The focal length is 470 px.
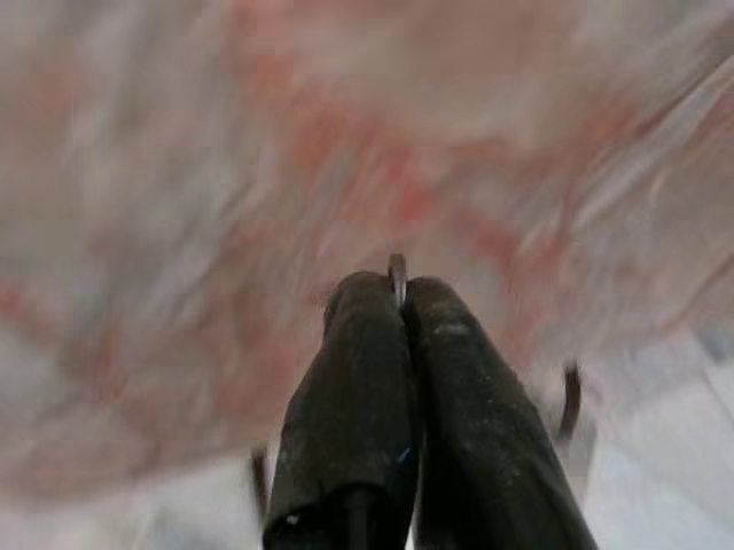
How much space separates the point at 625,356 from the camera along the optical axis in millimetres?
870

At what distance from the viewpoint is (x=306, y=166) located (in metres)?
0.224

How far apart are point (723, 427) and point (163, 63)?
102.4 cm

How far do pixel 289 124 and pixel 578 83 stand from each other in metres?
0.146

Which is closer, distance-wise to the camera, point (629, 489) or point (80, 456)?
point (80, 456)

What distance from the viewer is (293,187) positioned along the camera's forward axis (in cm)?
23.1

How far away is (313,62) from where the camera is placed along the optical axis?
0.184 m

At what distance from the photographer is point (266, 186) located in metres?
0.226

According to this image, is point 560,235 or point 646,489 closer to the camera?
point 560,235

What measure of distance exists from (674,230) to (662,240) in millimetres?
12

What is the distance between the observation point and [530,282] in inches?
14.80

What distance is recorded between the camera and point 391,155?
0.763 ft

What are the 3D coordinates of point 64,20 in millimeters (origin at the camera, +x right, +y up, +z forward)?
(-97, 82, 150)

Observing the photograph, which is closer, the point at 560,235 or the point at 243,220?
the point at 243,220

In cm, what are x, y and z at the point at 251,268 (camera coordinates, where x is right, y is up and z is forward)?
(-6.5, 0.1, 26.9)

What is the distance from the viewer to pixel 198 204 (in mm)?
223

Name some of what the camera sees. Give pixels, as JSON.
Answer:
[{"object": "thin metal key ring", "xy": [398, 274]}]

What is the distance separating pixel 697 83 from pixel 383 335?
28.5cm
